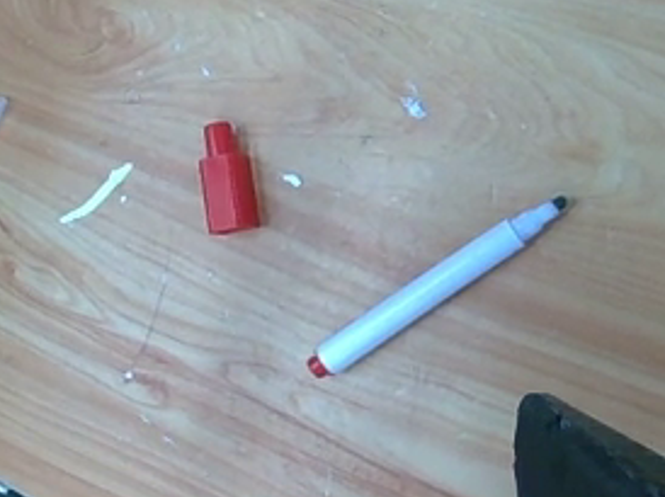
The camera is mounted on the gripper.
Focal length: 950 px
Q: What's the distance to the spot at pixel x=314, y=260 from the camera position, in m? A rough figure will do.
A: Approx. 0.29 m.
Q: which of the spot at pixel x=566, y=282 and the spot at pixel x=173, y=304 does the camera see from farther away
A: The spot at pixel x=173, y=304.
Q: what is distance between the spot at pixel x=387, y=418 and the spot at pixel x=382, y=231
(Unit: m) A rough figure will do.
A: Approx. 0.05 m.
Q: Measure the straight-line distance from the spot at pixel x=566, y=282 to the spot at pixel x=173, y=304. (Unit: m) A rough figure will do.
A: Approx. 0.12 m.
